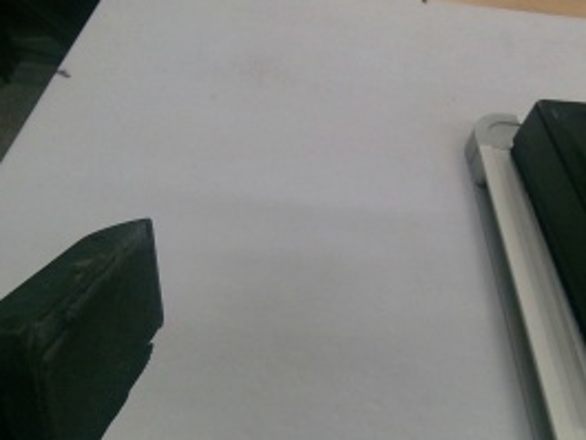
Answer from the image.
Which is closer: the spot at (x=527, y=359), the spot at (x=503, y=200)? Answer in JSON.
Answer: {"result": "spot at (x=527, y=359)"}
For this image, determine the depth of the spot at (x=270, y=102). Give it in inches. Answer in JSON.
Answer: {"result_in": 9.9}
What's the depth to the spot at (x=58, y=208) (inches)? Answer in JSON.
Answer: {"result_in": 7.8}
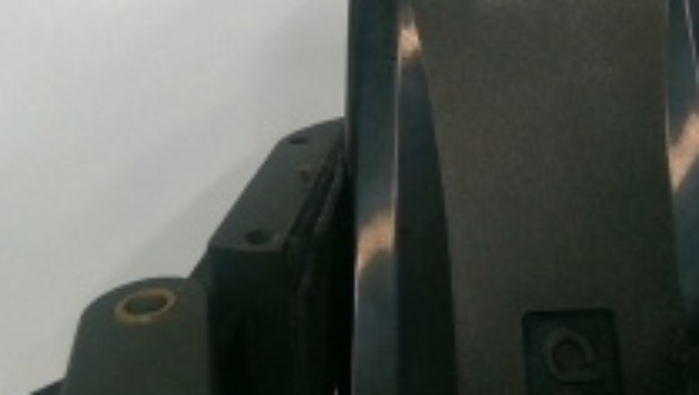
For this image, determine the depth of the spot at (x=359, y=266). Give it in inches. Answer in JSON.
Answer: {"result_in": 3.3}
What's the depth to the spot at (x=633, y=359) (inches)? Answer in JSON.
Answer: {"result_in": 2.9}
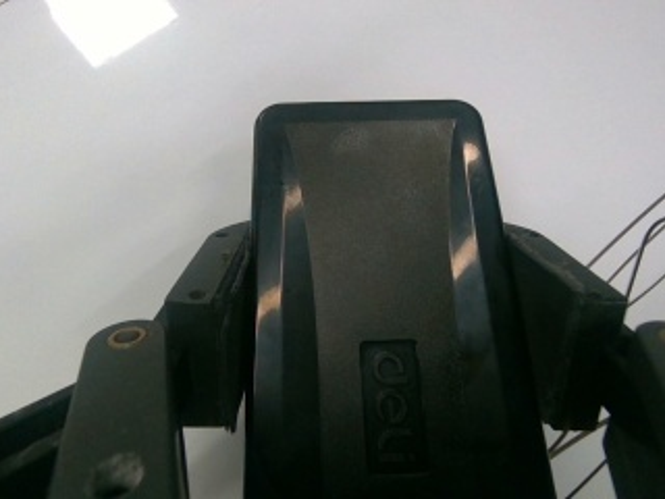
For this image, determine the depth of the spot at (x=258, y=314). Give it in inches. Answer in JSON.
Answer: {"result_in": 3.1}
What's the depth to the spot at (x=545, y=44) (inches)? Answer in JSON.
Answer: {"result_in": 6.1}
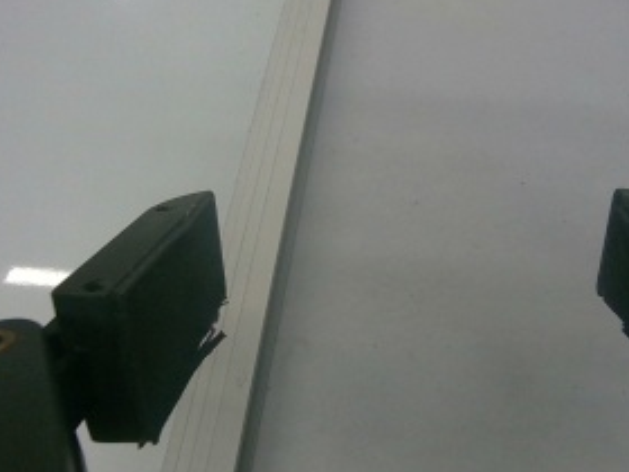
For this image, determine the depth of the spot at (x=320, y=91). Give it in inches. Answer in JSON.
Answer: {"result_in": 6.4}
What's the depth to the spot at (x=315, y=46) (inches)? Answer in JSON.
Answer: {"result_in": 6.3}
